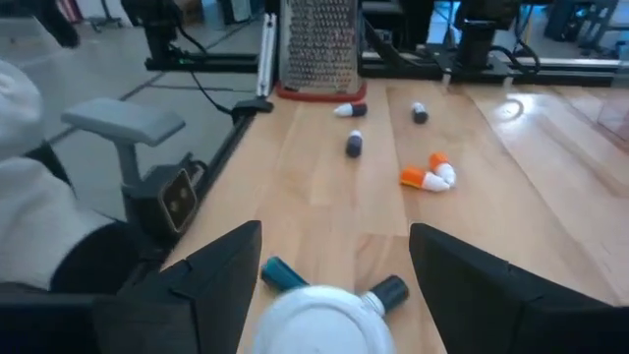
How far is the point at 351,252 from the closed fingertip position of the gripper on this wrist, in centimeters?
15.8

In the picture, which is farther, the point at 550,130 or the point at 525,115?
the point at 525,115

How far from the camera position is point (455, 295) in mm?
79

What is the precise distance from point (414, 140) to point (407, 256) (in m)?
0.198

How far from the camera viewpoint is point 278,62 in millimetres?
545

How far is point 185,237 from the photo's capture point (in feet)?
0.900

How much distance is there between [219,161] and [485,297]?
340 millimetres

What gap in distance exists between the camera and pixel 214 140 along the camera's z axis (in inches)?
18.08

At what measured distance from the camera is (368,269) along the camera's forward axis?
24.6 centimetres

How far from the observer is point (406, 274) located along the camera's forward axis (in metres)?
0.242

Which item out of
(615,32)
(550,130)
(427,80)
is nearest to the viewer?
(550,130)

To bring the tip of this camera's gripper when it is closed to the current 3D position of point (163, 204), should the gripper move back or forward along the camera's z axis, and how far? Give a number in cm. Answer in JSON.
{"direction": "forward", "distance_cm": 13.7}

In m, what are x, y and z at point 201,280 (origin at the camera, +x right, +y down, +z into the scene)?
(-0.022, 0.021, 0.065)

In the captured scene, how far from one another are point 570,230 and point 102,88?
3.199m

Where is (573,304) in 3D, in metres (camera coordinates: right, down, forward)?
(0.047, 0.023, 0.056)

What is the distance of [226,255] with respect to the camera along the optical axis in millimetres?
78

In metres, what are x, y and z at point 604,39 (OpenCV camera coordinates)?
(3.393, -1.602, 3.662)

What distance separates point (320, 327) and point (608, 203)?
1.166ft

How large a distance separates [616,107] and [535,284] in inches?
21.73

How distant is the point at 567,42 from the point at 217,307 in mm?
5348

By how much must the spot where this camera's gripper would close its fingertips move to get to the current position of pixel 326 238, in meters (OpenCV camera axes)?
(0.002, 0.033, 0.164)

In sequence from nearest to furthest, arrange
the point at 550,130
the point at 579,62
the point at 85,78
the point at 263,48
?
the point at 550,130
the point at 263,48
the point at 579,62
the point at 85,78

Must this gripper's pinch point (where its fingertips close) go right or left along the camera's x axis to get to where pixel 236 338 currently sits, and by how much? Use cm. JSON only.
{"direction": "left", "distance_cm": 3.0}

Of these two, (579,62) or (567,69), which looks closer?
(567,69)

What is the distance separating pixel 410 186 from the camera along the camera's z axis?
0.330 meters

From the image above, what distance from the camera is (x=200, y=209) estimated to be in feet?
0.998

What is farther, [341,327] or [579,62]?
[579,62]
